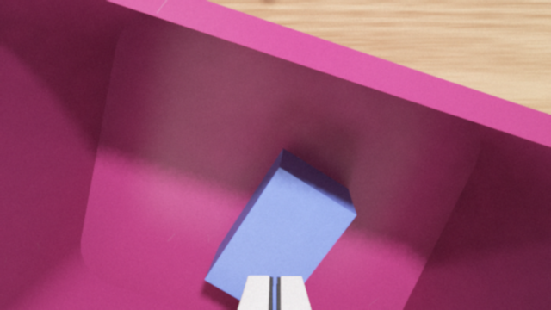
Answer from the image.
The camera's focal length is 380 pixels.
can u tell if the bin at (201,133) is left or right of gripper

left

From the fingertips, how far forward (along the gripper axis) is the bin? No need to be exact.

approximately 8 cm

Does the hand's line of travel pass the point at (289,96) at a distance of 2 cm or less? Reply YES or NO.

NO

